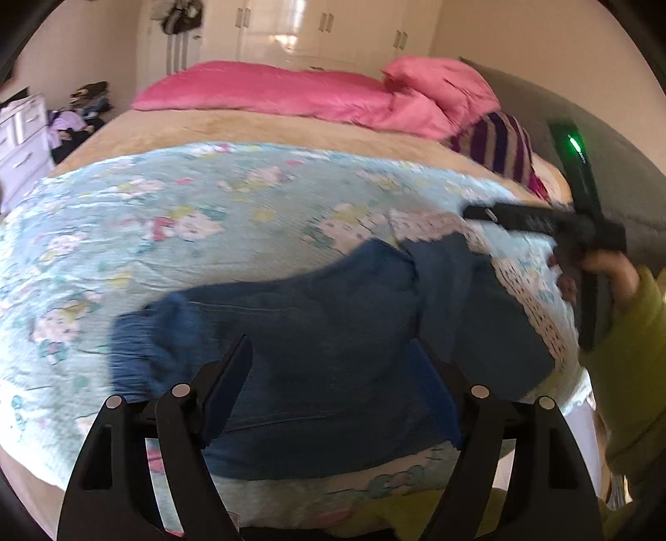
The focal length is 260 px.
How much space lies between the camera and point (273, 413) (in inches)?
6.27

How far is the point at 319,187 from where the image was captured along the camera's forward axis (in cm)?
42.0

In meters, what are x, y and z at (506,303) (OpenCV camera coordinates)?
(0.246, 0.041, 0.294)

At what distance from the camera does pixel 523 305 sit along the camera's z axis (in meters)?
0.298

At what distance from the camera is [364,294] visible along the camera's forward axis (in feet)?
0.866

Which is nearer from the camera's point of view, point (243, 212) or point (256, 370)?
point (256, 370)

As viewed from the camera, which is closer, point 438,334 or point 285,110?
point 438,334

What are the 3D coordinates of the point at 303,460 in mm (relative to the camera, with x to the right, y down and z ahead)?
(-19, 131, 143)

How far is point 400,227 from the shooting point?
0.378 meters

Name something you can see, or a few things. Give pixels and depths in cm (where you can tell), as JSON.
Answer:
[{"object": "yellow-green sleeve", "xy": [641, 333]}, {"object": "dark blue pants", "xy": [316, 329], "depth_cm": 22.5}, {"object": "pale blue cartoon-cat sheet", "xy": [167, 217], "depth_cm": 30.6}]

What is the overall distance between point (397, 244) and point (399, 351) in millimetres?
168

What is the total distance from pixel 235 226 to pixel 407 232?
24.8 centimetres

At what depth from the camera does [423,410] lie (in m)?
0.189

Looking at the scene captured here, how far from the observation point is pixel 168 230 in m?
0.289

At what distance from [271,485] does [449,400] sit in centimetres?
15.2

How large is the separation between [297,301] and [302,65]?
9.021ft

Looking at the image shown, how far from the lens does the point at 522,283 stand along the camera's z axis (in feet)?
1.118

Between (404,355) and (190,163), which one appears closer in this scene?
(404,355)
